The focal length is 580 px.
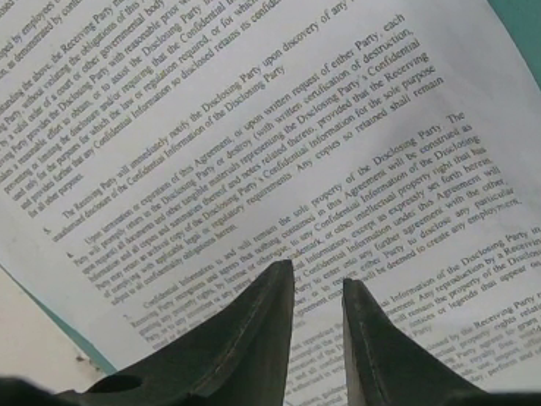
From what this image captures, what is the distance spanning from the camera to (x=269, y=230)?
21.2 cm

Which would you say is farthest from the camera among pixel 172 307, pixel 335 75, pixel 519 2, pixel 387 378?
pixel 172 307

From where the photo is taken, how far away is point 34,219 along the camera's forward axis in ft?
0.78

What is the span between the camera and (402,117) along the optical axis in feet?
0.60

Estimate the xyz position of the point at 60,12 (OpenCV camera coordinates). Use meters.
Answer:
(-0.069, -0.063, 0.199)

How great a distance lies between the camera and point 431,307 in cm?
20.7

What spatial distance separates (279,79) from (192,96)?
0.03m

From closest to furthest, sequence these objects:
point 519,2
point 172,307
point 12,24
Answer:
point 519,2
point 12,24
point 172,307

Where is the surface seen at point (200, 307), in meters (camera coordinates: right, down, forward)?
(-0.028, 0.042, 0.235)

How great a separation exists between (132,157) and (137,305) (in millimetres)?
66

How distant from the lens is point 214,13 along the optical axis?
185mm

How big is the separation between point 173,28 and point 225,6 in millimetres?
19

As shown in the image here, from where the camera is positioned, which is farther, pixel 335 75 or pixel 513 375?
pixel 513 375

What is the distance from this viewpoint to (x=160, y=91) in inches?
7.90

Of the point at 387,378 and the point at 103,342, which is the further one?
the point at 103,342

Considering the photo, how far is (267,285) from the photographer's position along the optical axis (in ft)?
0.45

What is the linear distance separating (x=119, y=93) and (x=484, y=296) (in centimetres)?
14.8

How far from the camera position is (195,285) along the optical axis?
23.1 centimetres

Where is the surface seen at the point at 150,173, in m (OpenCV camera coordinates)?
(-0.043, -0.011, 0.214)

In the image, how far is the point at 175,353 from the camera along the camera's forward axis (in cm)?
9.6

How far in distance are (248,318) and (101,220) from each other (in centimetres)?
13.2

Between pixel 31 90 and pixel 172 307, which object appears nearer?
pixel 31 90

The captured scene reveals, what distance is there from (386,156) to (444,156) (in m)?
0.02
